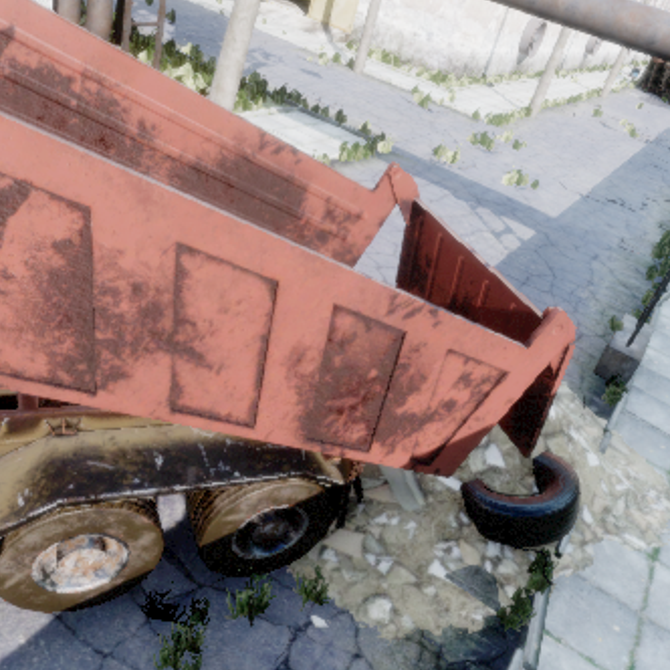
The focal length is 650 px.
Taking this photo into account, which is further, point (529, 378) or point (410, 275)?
point (410, 275)

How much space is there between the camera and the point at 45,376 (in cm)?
375

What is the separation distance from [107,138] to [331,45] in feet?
96.1

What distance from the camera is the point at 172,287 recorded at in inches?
145

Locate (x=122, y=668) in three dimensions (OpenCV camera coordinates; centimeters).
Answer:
(-170, 268, 513)

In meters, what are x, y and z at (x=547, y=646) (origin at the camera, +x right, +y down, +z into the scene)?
(2.12, 3.10, 6.30)

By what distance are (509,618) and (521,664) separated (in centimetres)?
42

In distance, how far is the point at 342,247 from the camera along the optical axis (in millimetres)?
7744

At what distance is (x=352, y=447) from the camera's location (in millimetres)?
5211

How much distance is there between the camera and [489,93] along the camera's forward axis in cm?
3280

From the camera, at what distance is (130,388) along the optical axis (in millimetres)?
3988

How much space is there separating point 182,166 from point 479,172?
15.3 metres

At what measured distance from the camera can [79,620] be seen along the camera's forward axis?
5.37 metres

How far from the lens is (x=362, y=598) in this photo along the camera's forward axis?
243 inches

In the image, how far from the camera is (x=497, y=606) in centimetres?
647

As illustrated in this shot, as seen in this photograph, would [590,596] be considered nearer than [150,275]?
No

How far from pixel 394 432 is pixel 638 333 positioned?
26.7ft

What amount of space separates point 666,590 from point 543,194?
14760mm

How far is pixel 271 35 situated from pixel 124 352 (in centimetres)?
3002

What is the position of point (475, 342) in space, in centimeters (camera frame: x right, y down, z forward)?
(109, 6, 497)

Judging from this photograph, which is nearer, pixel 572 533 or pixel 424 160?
pixel 572 533

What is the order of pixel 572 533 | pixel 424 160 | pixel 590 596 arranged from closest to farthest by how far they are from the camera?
pixel 590 596 < pixel 572 533 < pixel 424 160

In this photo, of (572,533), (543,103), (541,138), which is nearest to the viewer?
(572,533)
